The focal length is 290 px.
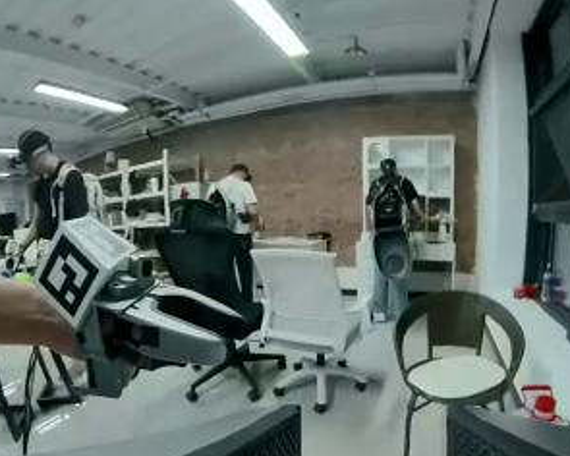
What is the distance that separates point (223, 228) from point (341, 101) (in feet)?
9.061

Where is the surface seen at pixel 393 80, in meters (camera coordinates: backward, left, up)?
(-2.920, -1.092, 1.665)

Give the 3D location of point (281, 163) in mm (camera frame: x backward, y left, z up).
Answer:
(-3977, 67, 860)

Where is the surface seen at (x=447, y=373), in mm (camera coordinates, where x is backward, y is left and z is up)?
(-952, -624, -592)

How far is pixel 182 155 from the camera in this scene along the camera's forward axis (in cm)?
475.7

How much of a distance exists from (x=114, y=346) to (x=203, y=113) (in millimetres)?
4343

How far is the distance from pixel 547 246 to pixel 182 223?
2461mm

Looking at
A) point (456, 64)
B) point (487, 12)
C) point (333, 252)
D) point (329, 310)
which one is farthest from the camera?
point (333, 252)

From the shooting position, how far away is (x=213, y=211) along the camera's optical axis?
5.183ft

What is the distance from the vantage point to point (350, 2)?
221.0 cm

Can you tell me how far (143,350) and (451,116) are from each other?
364.2 centimetres

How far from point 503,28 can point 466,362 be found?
258.3 cm

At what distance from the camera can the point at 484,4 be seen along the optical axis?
169.2 cm

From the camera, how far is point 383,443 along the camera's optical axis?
109.5 centimetres

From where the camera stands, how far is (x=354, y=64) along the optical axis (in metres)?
3.307

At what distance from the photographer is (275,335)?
1517 mm

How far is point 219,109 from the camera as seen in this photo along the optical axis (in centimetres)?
401.2

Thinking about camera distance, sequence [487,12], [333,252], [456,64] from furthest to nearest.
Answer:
[333,252] > [456,64] > [487,12]

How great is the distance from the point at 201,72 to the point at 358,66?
1915 mm

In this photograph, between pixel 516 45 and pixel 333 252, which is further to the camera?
pixel 333 252

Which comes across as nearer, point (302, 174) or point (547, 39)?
point (547, 39)

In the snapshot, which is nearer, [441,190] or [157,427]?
[157,427]

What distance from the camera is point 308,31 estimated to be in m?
2.739
